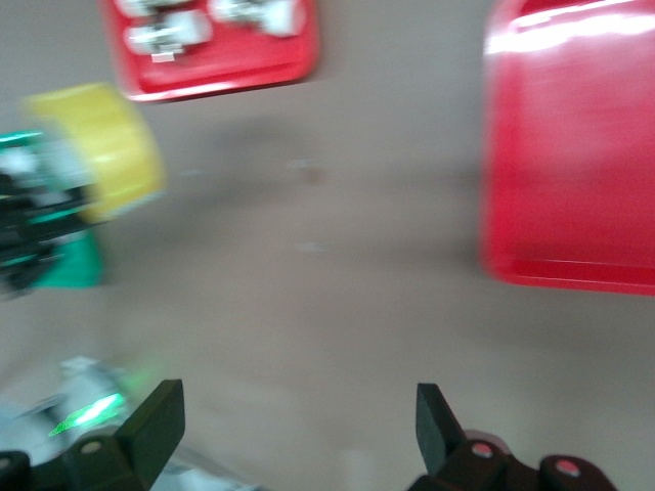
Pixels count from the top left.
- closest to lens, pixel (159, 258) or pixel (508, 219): pixel (508, 219)
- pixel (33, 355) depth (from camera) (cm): 110.0
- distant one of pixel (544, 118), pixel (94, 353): pixel (94, 353)
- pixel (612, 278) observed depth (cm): 45.5
